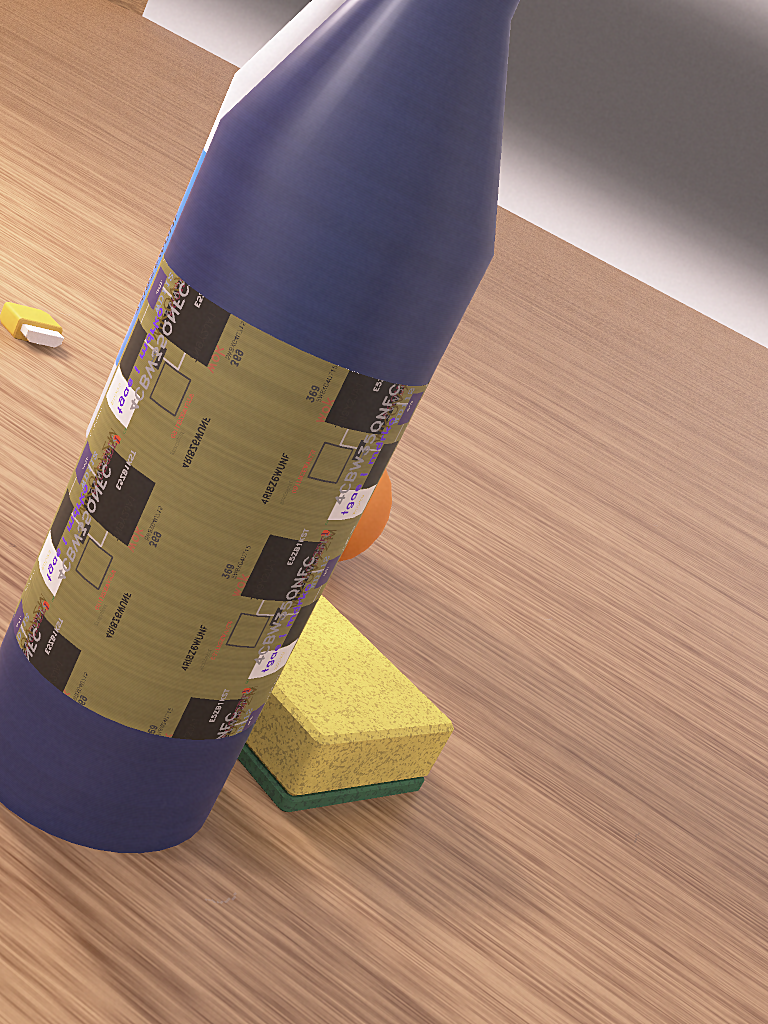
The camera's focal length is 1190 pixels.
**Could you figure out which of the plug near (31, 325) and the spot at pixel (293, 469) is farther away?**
the plug near (31, 325)

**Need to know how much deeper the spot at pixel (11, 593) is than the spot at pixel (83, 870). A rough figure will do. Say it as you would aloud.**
four inches

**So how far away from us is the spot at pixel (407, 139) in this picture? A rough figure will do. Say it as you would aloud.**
eleven inches

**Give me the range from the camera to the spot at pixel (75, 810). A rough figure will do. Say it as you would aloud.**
thirteen inches

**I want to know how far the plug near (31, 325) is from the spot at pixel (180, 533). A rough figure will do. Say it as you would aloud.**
seventeen inches

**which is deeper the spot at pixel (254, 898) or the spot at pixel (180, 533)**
the spot at pixel (254, 898)

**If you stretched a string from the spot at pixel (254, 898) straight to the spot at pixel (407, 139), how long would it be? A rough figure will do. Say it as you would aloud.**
eight inches

